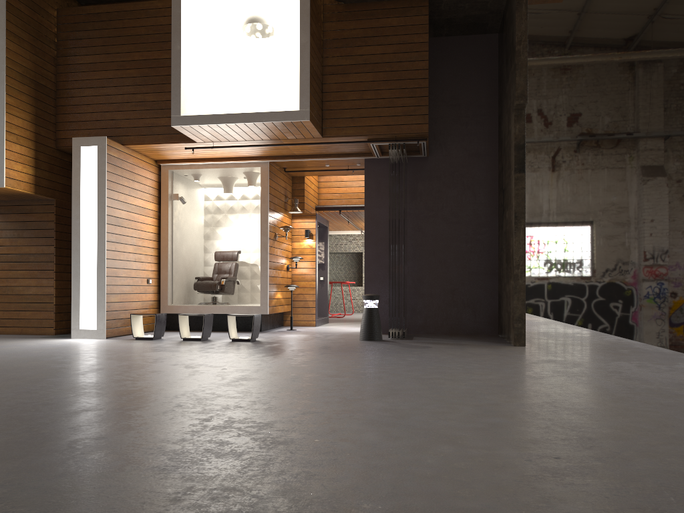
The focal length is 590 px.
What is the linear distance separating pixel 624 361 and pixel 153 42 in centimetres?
824

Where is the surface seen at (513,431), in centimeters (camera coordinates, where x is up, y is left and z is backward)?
(-78, -91, -315)

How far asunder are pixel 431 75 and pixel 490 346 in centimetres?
494

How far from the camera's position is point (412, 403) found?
3947mm

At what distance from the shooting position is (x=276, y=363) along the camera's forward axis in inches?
240

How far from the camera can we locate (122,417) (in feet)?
11.5

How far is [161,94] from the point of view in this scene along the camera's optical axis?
9.38 meters

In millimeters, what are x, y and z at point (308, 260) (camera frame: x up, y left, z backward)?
(528, 673, -12048)

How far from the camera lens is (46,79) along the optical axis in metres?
9.43

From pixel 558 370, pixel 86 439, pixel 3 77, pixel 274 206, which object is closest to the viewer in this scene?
pixel 86 439

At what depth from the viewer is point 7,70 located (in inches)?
337

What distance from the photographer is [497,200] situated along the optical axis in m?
9.94

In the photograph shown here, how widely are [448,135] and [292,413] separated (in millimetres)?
7565

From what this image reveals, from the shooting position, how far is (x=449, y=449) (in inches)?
110

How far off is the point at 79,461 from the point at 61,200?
27.3ft

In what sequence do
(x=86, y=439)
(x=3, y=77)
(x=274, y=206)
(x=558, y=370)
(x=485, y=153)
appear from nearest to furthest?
(x=86, y=439) → (x=558, y=370) → (x=3, y=77) → (x=485, y=153) → (x=274, y=206)

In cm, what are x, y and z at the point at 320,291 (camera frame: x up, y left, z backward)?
(-12, 47, -1331)

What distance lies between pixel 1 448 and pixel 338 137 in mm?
7033

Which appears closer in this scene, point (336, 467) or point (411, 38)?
point (336, 467)

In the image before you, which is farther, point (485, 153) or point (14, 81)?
point (485, 153)

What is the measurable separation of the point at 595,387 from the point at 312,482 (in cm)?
311

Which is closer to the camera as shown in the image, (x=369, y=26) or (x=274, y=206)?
(x=369, y=26)

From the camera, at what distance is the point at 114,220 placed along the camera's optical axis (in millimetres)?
9233
